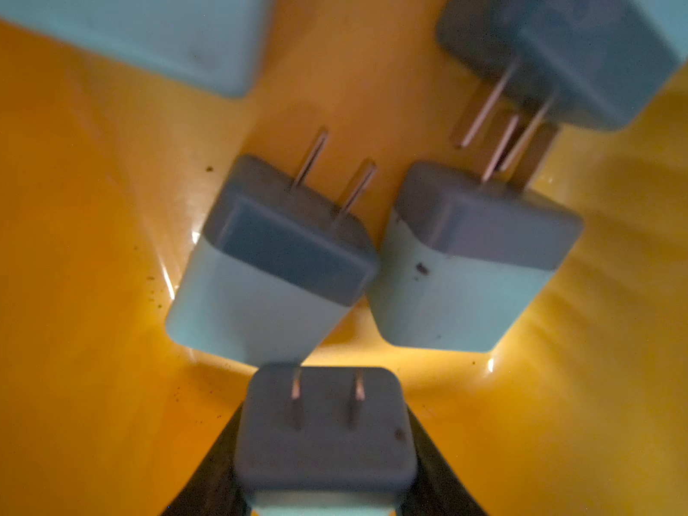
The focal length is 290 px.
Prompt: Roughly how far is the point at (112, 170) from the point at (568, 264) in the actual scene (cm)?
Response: About 13.7 centimetres apart.

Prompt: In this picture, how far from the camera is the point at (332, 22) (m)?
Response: Its depth is about 0.065 metres.

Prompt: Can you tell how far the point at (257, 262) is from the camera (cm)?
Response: Its depth is about 6.2 centimetres.

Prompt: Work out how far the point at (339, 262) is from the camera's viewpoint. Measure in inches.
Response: The point at (339, 262) sits about 2.6 inches away.

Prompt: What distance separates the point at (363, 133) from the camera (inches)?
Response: The depth is 3.1 inches.

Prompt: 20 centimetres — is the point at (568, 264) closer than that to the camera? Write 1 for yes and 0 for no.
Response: 1

